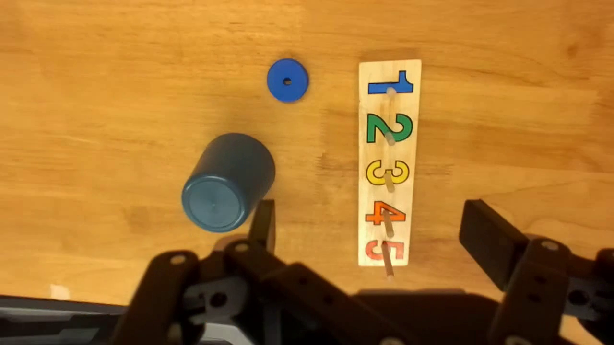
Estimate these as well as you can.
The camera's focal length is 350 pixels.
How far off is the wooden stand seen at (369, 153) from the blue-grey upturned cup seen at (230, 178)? 13.9 cm
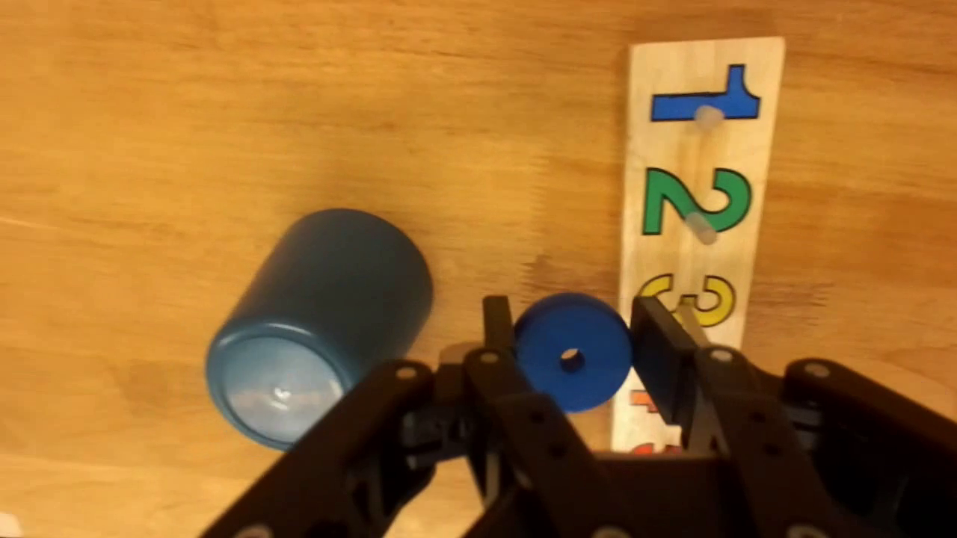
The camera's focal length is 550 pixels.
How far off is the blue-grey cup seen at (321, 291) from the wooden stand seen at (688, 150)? 15.2 cm
